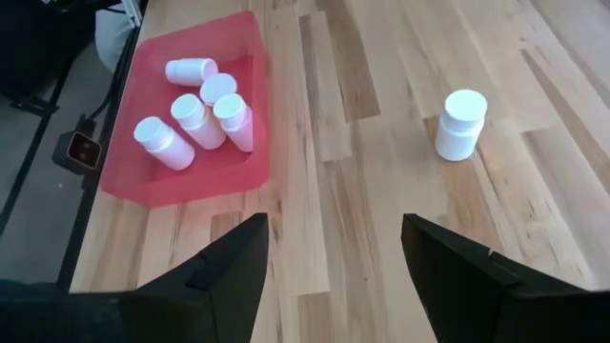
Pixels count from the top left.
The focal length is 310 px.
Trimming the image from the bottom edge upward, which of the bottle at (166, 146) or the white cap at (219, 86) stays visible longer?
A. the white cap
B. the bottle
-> A. the white cap
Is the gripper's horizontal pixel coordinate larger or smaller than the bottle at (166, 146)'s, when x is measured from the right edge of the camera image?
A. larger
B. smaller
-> B. smaller
